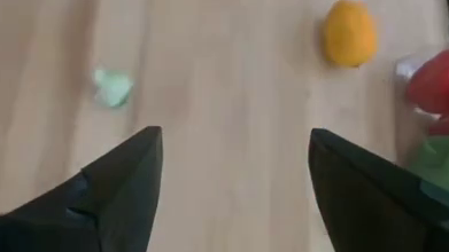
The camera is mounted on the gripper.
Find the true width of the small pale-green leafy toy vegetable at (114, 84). 0.03 m
